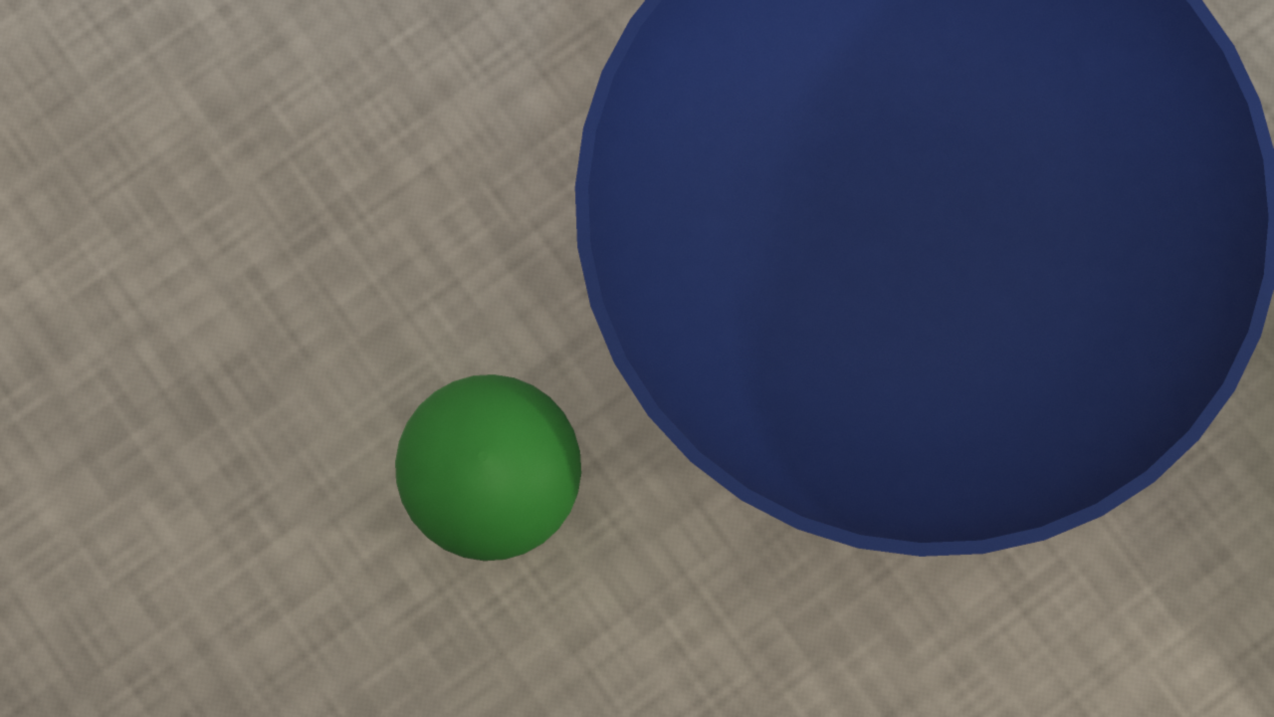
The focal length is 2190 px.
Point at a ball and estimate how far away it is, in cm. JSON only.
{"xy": [488, 467], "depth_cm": 48.3}
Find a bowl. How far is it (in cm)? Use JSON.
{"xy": [928, 253], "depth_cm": 53.1}
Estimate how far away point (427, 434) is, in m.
0.489
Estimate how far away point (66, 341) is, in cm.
53.0
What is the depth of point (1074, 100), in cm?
53.1
